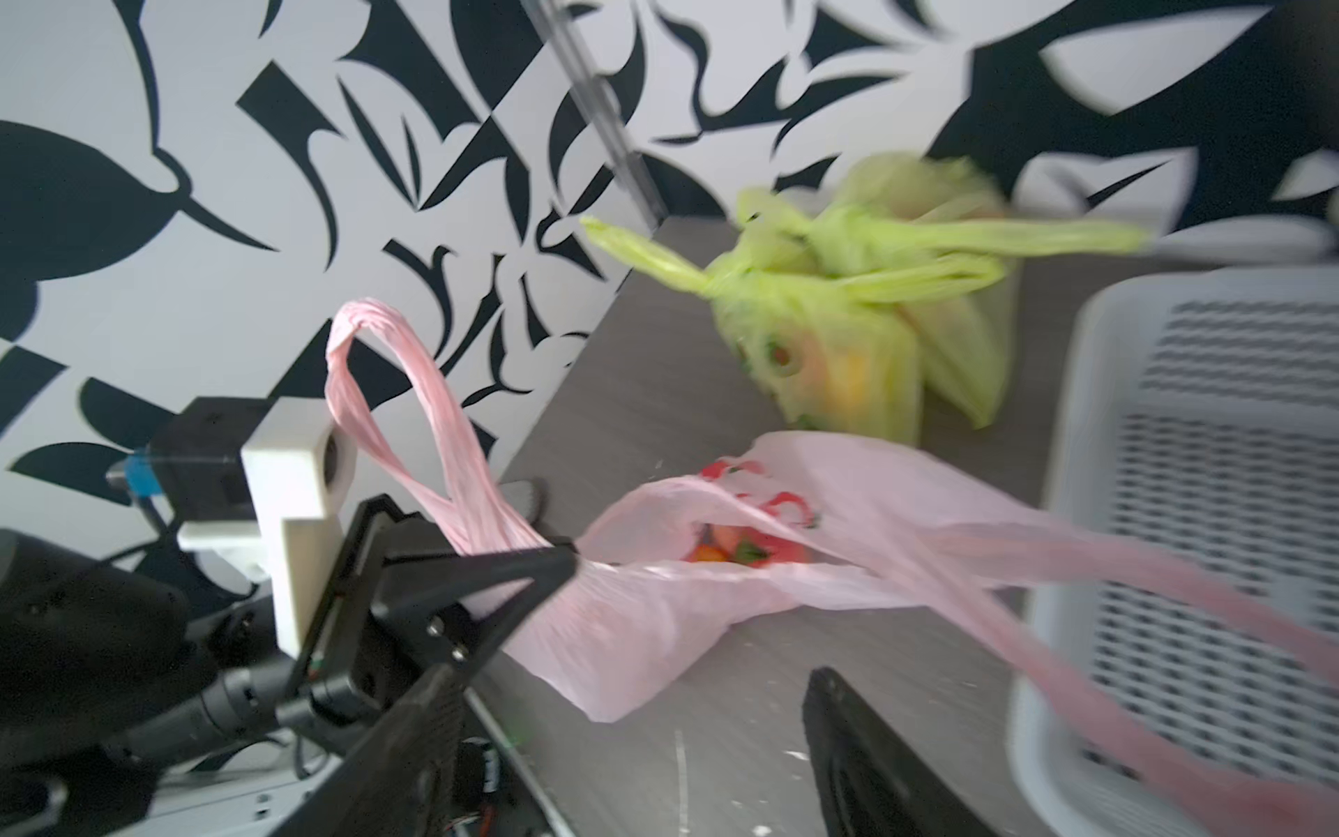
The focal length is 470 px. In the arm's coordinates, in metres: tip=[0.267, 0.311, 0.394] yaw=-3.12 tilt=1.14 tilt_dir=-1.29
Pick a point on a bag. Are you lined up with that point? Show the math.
Bag: at (862, 300)
Going straight down, the gripper lands at: (883, 751)
Offset right in the picture ≈ 0.077 m (measured in the arm's xy plane; from this camera angle, the point appears left of the landing spot)
Offset up in the picture ≈ 0.281 m
Picture right, in the arm's axes = (cos(yaw), sin(yaw)) = (cos(-3.12), sin(-3.12)) = (-1.000, -0.022)
Picture up, in the arm's axes = (-sin(yaw), cos(yaw)) = (0.022, -1.000)
Move = offset right × picture right + offset up × picture up = 0.077 × (-1.000, -0.022) + 0.281 × (0.022, -1.000) = (-0.071, -0.283) m
Goal = tip + move = (0.267, 0.311) + (-0.071, -0.283) = (0.196, 0.028) m
Length of the move = √((-0.071)² + (-0.283)²) = 0.292 m
Lined up (within 0.02 m)? 0.292 ≥ 0.02, so no
